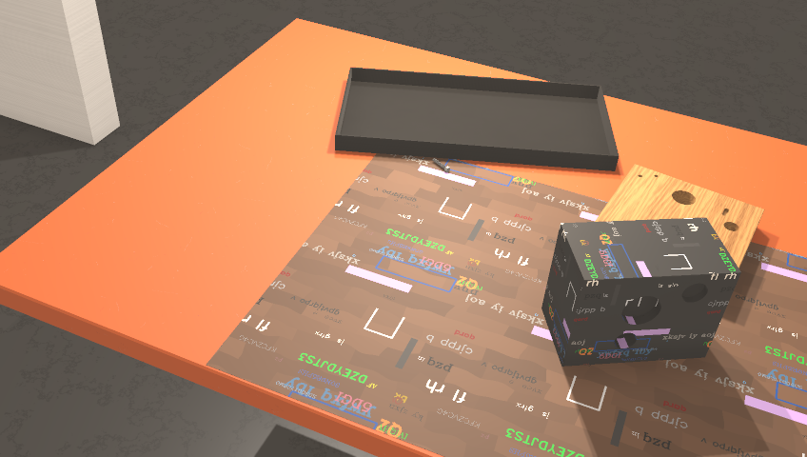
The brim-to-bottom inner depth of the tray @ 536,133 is 0.021 meters.
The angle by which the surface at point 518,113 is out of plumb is 90°.
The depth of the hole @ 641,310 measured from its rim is 0.010 meters.
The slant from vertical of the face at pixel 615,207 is 90°.
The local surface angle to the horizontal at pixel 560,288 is 90°.
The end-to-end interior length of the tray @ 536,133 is 0.342 meters.
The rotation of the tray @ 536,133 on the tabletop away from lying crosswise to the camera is 3°.
